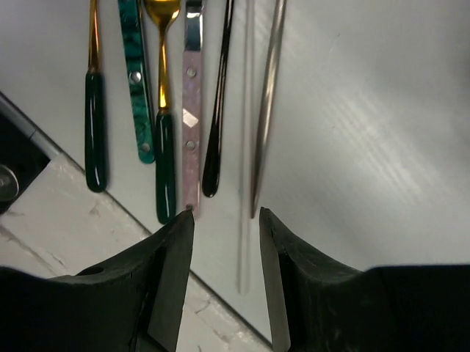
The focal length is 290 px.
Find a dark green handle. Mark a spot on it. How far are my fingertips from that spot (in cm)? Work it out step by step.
Where the fingertips would meet: pixel (226, 215), depth ≈ 14.9 cm
Dark green handle: pixel (95, 133), depth ≈ 19.7 cm
Ahead = object depth − fingertip depth = 19.7 − 14.9 = 4.8 cm
Right of the fingertips ≈ -9.1 cm
Down from the fingertips ≈ -4.9 cm
Straight-line distance = √(ahead² + right² + down²) = √(4.8² + (-9.1)² + (-4.9)²) = 11.4 cm
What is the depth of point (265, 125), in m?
0.193
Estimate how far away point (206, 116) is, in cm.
19.4
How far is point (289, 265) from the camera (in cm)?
7.6
